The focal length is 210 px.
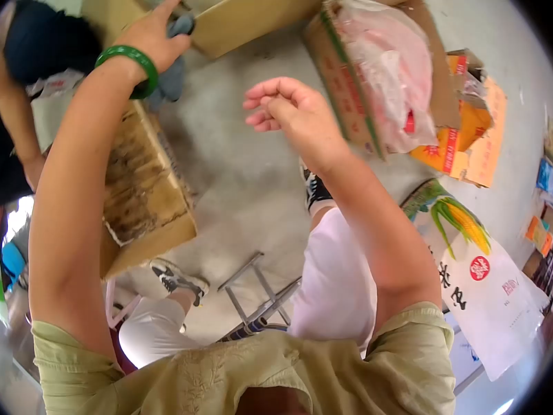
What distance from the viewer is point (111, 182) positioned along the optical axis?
0.497 meters

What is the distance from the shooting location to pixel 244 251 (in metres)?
0.751

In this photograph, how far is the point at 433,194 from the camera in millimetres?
578

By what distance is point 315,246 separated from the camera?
409 mm

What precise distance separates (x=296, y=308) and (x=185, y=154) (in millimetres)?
503

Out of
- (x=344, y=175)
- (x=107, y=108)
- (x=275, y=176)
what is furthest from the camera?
(x=275, y=176)

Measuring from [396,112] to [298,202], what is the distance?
0.444 m

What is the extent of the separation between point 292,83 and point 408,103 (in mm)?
241

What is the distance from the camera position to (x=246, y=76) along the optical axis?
0.483m

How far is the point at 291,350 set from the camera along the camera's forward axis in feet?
0.675

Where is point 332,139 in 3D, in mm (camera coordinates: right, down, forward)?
(58, -69, 206)

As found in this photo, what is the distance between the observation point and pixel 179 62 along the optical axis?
0.196m

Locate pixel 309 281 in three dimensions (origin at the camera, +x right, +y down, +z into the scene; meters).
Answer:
(0.056, 0.122, 0.337)

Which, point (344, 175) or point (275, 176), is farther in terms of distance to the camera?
point (275, 176)

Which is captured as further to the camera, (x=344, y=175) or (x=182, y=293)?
(x=182, y=293)

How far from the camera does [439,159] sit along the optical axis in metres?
0.446

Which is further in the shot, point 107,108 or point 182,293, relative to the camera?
point 182,293

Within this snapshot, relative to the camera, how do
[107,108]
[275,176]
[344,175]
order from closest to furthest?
[107,108], [344,175], [275,176]

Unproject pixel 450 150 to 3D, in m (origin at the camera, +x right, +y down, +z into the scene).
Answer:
(0.453, -0.144, 0.396)

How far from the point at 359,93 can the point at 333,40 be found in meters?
0.109

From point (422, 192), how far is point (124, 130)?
978 millimetres

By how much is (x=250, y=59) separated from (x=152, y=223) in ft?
1.835

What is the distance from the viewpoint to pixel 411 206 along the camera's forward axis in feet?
2.048
